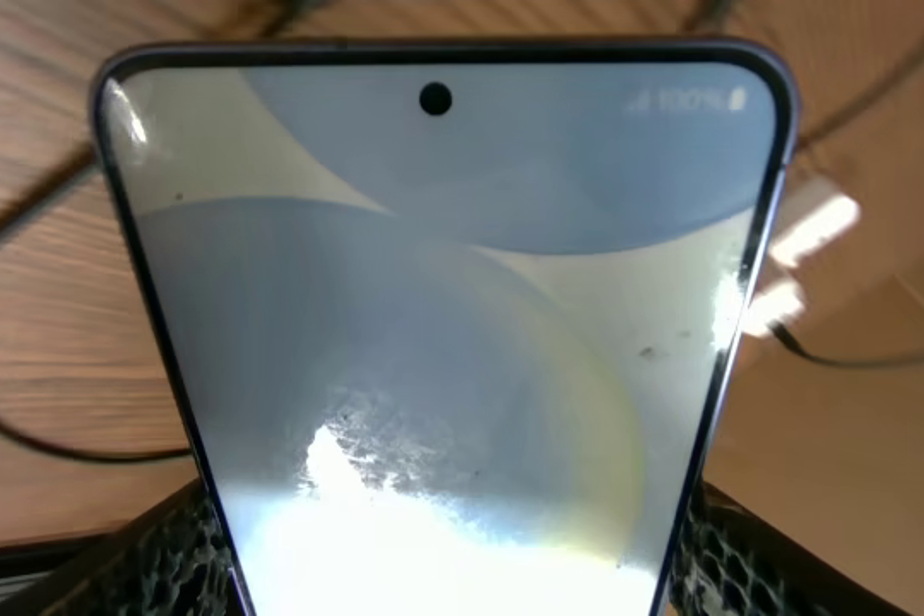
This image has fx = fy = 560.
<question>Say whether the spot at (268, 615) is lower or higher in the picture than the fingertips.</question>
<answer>Lower.</answer>
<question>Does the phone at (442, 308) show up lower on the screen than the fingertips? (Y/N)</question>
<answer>N.</answer>
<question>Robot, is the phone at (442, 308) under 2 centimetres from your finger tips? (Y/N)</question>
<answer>N.</answer>
